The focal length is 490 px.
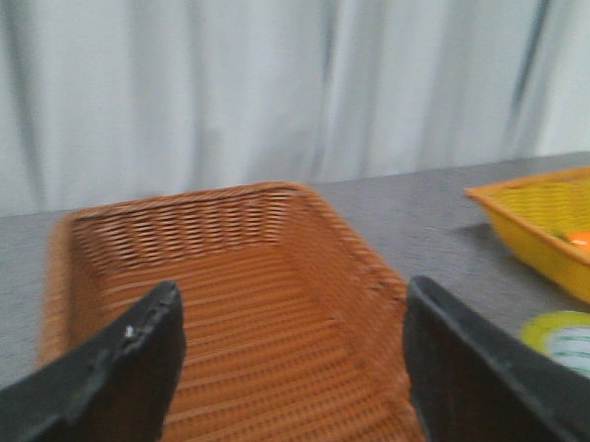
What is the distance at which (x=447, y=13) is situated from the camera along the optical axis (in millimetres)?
636

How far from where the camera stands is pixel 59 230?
41.2 centimetres

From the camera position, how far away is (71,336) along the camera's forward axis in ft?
1.025

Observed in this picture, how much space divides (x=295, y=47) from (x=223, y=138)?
0.480ft

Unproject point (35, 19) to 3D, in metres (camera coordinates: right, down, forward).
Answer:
(-0.256, -0.199, 0.477)

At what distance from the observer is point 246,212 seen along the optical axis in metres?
0.497

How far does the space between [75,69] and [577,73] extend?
740 mm

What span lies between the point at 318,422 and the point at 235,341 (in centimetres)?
9.3

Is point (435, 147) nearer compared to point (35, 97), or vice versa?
point (35, 97)

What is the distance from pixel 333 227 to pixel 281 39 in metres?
0.249

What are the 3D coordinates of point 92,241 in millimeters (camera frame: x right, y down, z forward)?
(-181, 18, 440)

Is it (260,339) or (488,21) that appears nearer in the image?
(260,339)

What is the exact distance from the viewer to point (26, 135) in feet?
1.722

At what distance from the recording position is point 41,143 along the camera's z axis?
0.535 meters

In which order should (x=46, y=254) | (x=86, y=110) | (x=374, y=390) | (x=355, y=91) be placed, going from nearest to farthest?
(x=374, y=390) < (x=46, y=254) < (x=86, y=110) < (x=355, y=91)

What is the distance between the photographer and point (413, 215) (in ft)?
2.009

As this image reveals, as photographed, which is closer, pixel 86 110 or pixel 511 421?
pixel 511 421

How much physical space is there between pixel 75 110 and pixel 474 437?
1.777 feet

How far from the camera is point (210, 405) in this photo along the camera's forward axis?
0.328m

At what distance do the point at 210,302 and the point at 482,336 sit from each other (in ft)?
1.151

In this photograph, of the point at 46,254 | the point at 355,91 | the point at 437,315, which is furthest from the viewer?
the point at 355,91

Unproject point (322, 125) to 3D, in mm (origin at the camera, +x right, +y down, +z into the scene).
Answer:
(37, -126, 639)

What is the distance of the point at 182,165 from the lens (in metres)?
0.606
